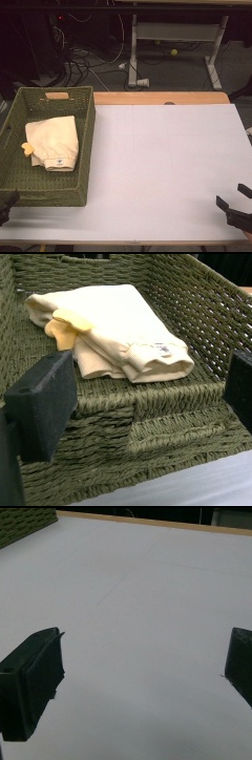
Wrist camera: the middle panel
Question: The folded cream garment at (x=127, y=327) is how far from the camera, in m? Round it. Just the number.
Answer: 0.29

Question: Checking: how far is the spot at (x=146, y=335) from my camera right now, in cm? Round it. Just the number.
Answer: 28

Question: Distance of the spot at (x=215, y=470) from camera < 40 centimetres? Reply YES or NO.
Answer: YES

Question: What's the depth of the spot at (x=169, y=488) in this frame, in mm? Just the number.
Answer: 193

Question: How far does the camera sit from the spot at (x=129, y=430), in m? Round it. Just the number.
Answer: 0.13

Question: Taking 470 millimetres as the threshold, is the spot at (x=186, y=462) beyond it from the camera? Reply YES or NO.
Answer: NO

